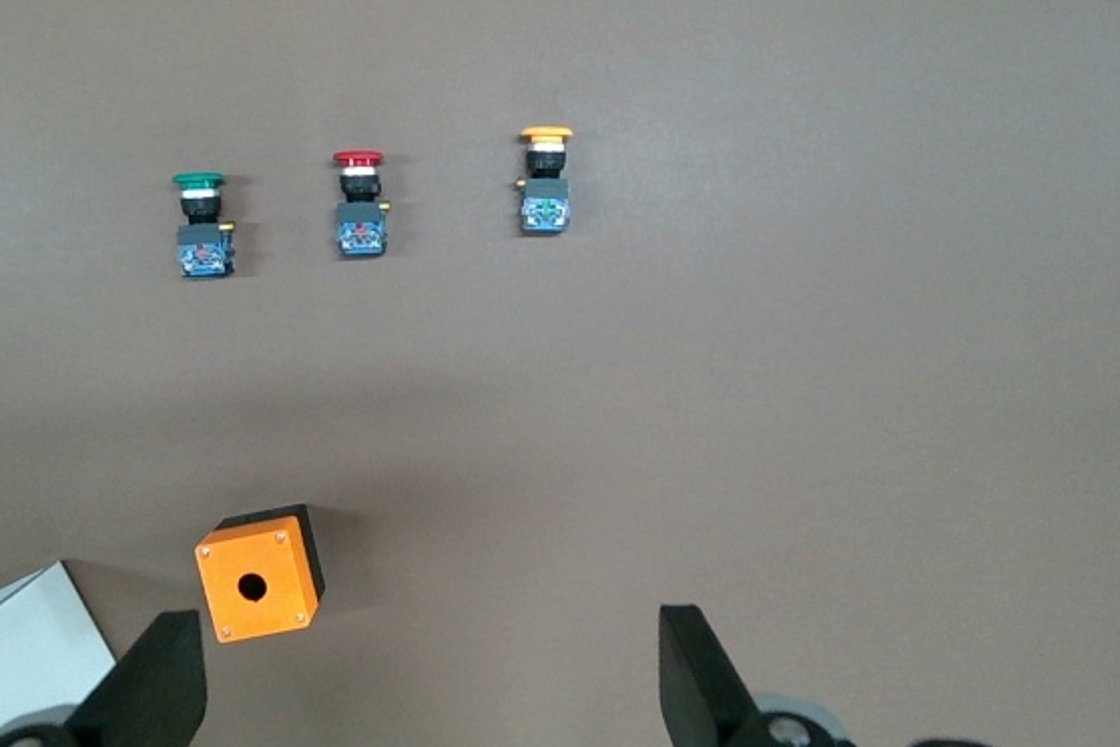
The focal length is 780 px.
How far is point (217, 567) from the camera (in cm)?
58.1
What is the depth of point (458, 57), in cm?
59.9
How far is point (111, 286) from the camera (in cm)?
61.9
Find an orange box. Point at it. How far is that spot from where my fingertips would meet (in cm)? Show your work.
Where the fingertips would meet: at (431, 621), depth ≈ 16.4 cm
Orange box: at (257, 561), depth ≈ 58.0 cm
Forward = object depth - fingertip depth = 58.0 - 16.4 = 41.6 cm
Right of the fingertips ≈ -15.7 cm
Down from the fingertips ≈ 10.7 cm
Straight-line distance = √(forward² + right² + down²) = √(41.6² + (-15.7)² + 10.7²) = 45.7 cm
